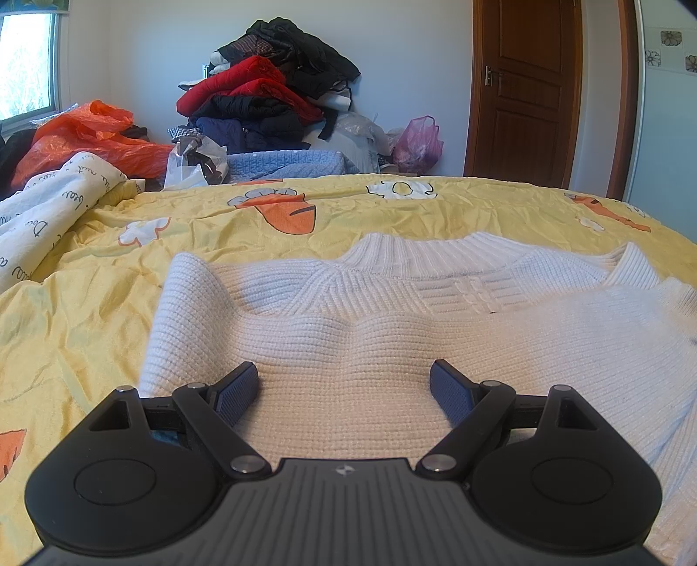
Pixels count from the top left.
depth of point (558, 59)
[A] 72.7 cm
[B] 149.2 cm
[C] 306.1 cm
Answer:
[B] 149.2 cm
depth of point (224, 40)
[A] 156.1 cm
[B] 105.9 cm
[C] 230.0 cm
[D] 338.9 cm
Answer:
[A] 156.1 cm
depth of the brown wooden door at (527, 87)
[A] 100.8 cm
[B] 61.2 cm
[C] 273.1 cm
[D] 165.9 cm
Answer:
[D] 165.9 cm
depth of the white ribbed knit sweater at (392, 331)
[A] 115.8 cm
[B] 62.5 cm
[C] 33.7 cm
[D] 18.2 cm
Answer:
[D] 18.2 cm
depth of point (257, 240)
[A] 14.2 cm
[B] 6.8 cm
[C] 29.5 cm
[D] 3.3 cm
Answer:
[C] 29.5 cm
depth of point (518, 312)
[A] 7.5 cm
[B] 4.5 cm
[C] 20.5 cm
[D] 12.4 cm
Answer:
[C] 20.5 cm
